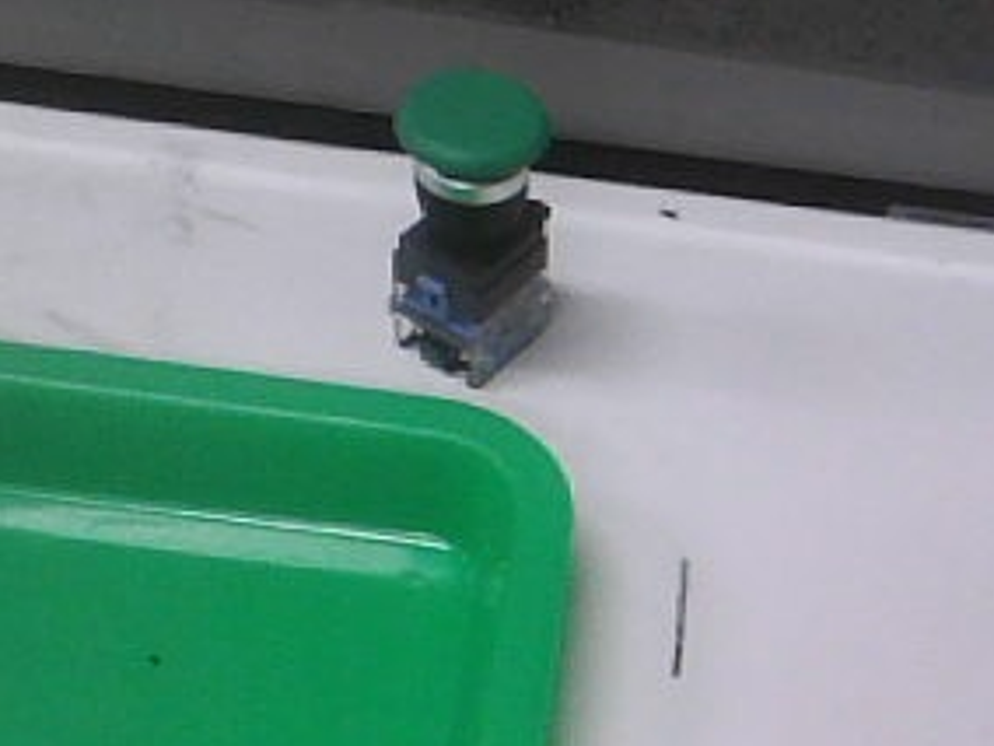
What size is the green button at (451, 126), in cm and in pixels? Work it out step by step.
Real size ≈ 3.7 cm
Edge pixels: (397, 126), (547, 126)
Size in pixels = 547 - 397 = 150 px
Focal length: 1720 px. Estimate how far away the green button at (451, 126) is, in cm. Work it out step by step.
Depth = focal length * real size / size in pixels = 1720 * 3.7 / 150 = 42.4 cm
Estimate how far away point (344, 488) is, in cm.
43.0
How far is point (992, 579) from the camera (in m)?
0.460
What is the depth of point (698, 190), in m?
0.546
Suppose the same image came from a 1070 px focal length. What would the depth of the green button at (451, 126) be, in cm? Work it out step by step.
Depth = focal length * real size / size in pixels = 1070 * 3.7 / 150 = 26.4 cm
